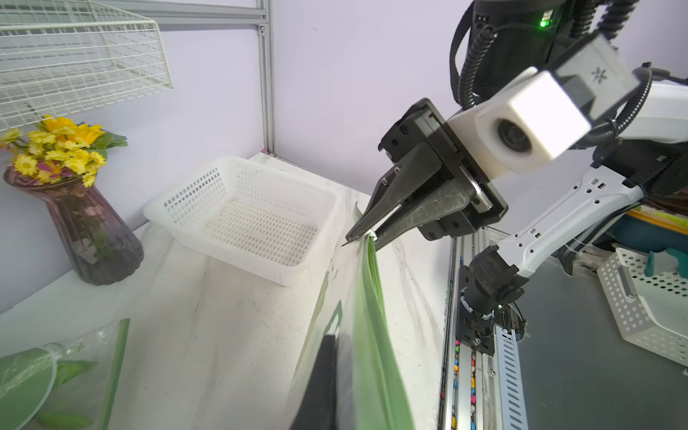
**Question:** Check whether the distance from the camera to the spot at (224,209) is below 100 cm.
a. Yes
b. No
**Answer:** a

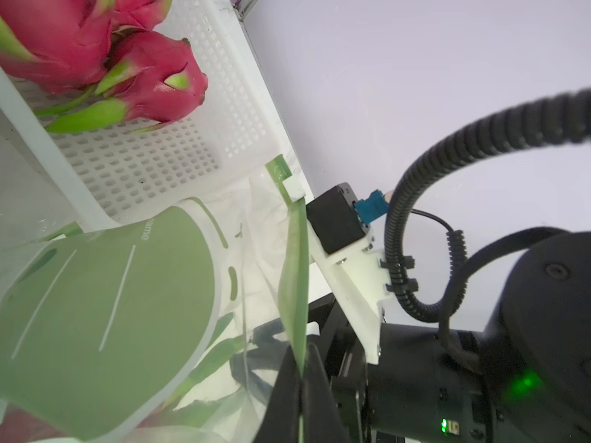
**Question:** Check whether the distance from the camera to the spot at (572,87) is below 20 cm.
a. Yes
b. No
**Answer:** b

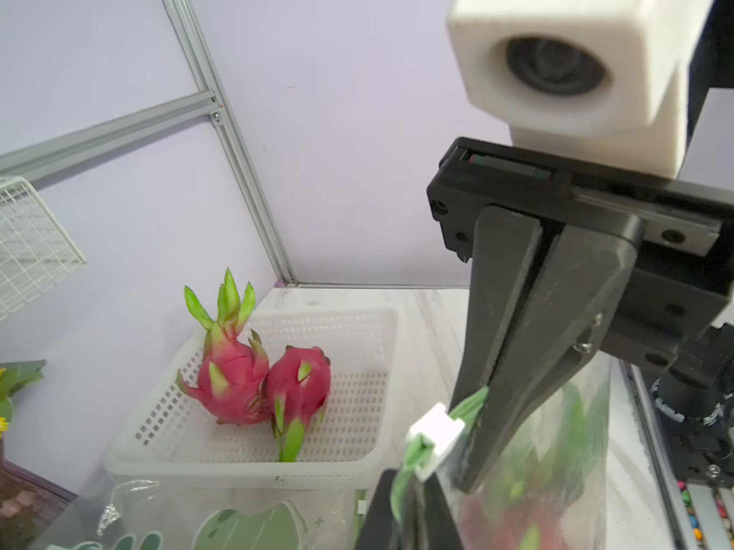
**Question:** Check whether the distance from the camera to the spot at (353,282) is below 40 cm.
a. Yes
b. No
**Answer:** b

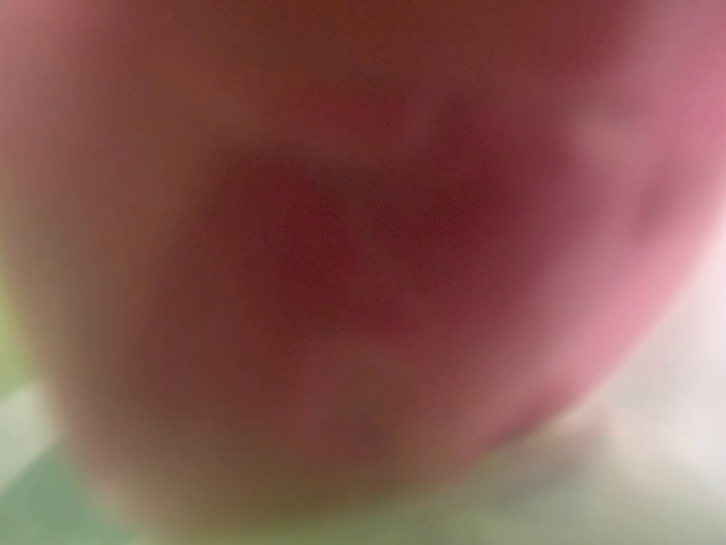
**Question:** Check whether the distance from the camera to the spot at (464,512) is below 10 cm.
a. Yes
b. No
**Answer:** a

